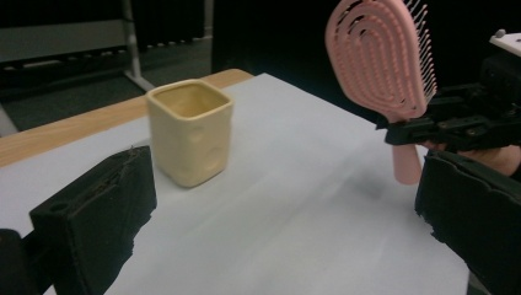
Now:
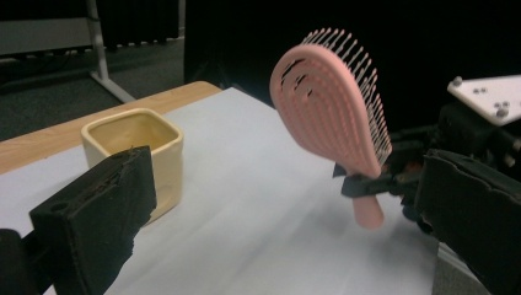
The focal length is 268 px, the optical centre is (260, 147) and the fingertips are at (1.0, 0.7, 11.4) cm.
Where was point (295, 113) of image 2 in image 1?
[347, 59]
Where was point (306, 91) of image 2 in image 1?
[359, 33]
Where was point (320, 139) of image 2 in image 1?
[368, 84]
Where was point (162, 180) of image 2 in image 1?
[213, 142]
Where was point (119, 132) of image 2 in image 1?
[176, 100]
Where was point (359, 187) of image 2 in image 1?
[402, 134]
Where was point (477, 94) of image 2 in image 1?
[519, 42]
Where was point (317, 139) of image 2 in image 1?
[365, 85]
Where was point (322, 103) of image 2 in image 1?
[374, 42]
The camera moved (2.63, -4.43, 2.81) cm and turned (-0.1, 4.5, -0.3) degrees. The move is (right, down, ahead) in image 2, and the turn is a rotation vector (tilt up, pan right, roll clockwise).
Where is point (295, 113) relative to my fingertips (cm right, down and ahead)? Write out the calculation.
Same point in image 1: (347, 59)
Lens distortion: small
Corrected for the turn = (347, 59) rotated by (0.1, -4.5, 0.3) degrees = (325, 61)
Disparity in y = 61 - 113 = -52 px
Pixels from centre = 61 - 147 = -86 px
Depth = (focal length * move down - pixels from centre * move ahead) / disparity = (268 * (-4.43) - (-86) * 2.81) / (-52) = (-1187.24 - (-241.66)) / (-52) = -945.58 / (-52) = 18.2 cm
Right of the camera = (x - centre x) * depth / focal length = (295 - 260) * 18.2 / 268 = 2.4 cm
Down from the camera = (y - centre y) * depth / focal length = (113 - 147) * 18.2 / 268 = -2.3 cm
Offset = (right, down, depth) - fingertips = (2.4, -2.3, 18.2) - (1.0, 0.7, 11.4) = (1.4, -3.0, 6.8) cm
Between the fingers? no
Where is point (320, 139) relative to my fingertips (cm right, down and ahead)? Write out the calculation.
Same point in image 1: (368, 84)
Lens distortion: small
Corrected for the turn = (368, 84) rotated by (0.1, -4.5, 0.3) degrees = (345, 86)
Disparity in y = 86 - 139 = -53 px
Pixels from centre = 86 - 147 = -61 px
Depth = (focal length * move down - pixels from centre * move ahead) / disparity = (268 * (-4.43) - (-61) * 2.81) / (-53) = (-1187.24 - (-171.41)) / (-53) = -1015.83 / (-53) = 19.2 cm
Right of the camera = (x - centre x) * depth / focal length = (320 - 260) * 19.2 / 268 = 4.3 cm
Down from the camera = (y - centre y) * depth / focal length = (139 - 147) * 19.2 / 268 = -0.6 cm
Offset = (right, down, depth) - fingertips = (4.3, -0.6, 19.2) - (1.0, 0.7, 11.4) = (3.3, -1.3, 7.8) cm
Between the fingers? no
